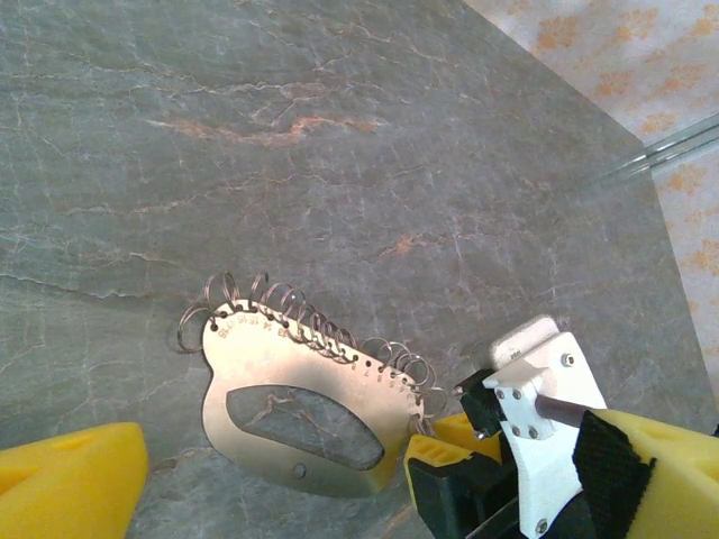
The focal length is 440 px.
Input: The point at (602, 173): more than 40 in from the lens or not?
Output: Nope
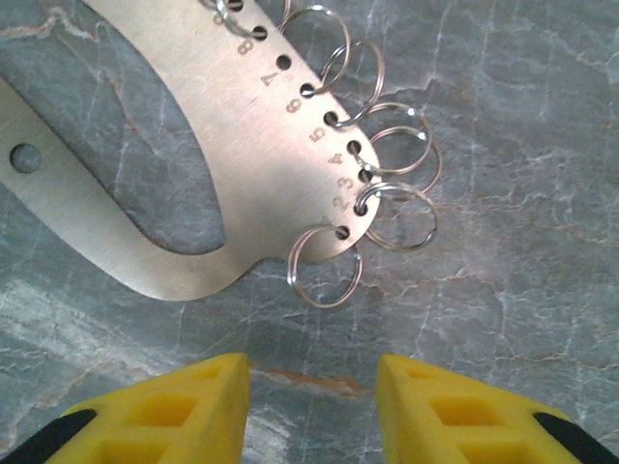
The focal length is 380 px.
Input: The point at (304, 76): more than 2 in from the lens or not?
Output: Yep
